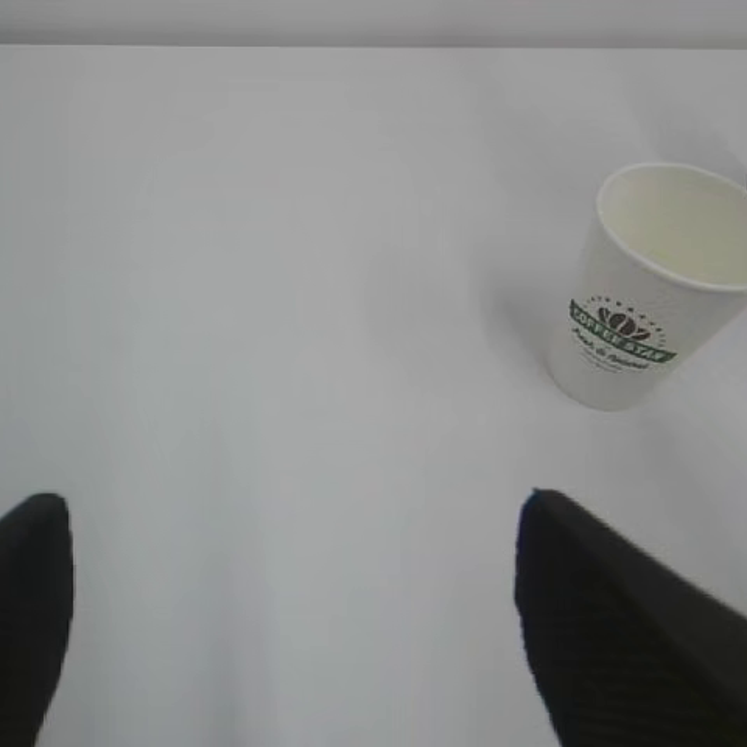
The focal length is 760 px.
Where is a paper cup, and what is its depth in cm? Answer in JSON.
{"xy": [655, 287], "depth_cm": 34.4}
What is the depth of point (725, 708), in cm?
6.7
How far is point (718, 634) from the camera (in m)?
0.076
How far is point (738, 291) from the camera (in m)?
0.335
